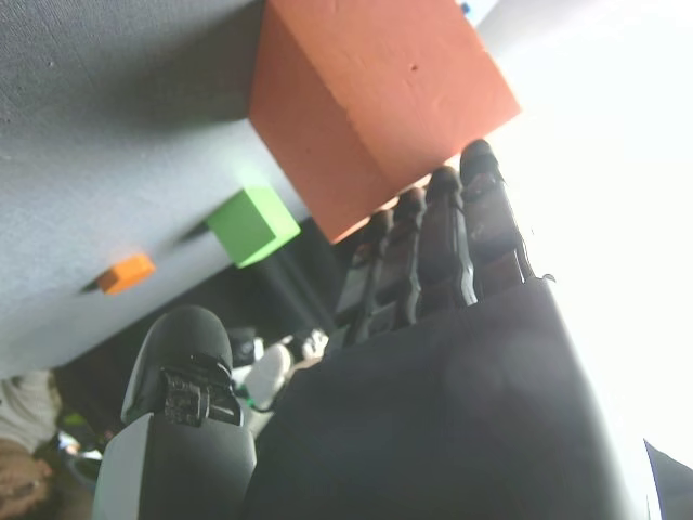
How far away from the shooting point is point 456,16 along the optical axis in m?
0.19

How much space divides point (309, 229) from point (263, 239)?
0.50 metres

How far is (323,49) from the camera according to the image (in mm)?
162

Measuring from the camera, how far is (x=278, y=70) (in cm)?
18.4

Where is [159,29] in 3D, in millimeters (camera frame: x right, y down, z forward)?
(-83, -97, 138)

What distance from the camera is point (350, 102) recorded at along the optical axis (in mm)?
162

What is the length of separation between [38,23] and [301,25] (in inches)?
3.80

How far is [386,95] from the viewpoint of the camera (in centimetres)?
16.9

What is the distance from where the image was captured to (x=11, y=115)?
0.417ft

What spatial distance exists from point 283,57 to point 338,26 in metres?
0.03

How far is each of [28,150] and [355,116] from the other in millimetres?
140

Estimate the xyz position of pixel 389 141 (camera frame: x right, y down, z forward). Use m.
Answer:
(0.009, -0.063, 0.166)

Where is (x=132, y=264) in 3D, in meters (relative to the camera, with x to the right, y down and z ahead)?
(-0.236, -0.012, 0.352)

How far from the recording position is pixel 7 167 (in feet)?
0.48

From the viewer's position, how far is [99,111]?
0.15 meters

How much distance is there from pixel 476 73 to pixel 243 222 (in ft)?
0.89

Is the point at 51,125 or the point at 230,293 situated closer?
the point at 51,125

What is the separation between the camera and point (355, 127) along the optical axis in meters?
0.16

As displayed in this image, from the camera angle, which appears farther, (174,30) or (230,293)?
(230,293)

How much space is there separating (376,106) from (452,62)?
56 millimetres
